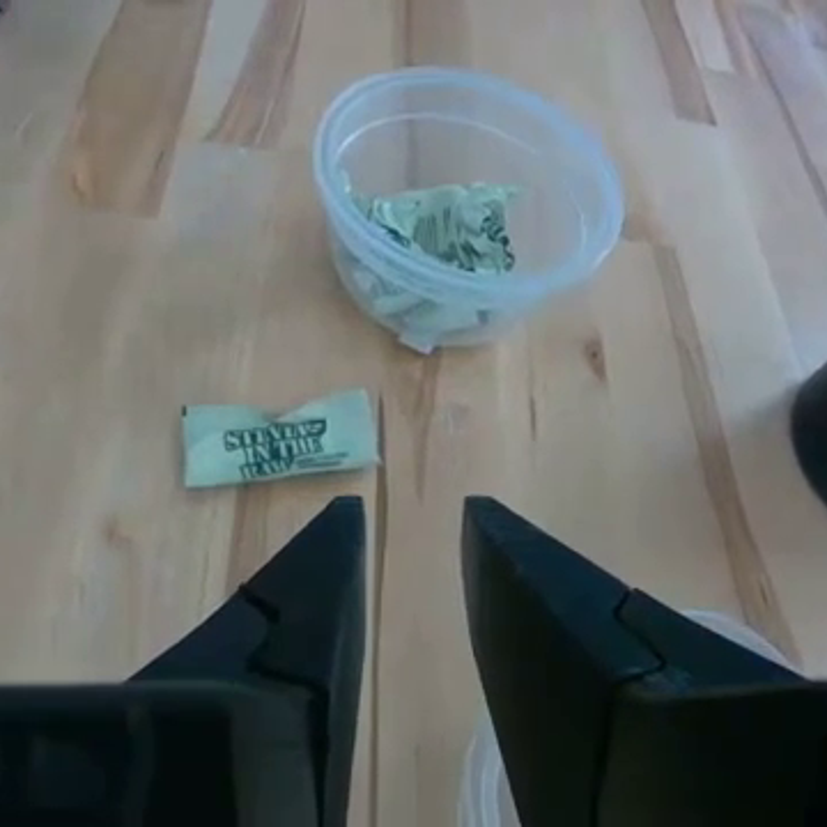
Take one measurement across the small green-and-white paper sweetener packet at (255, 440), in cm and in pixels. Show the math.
Real span ~ 6.1 cm
Edges: (186, 447), (375, 429)
Apparent span = sqrt((375 - 186)**2 + (447 - 429)**2) = 190 px
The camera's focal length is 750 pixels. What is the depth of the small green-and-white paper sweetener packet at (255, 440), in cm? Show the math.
Depth = focal length * real span / apparent span = 750 * 6.1 / 190 = 24.1 cm
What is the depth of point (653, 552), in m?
0.245
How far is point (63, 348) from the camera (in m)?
0.245
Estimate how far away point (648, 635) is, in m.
0.066
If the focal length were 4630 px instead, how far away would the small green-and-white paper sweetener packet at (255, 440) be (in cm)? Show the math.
Depth = focal length * real span / apparent span = 4630 * 6.1 / 190 = 148.6 cm
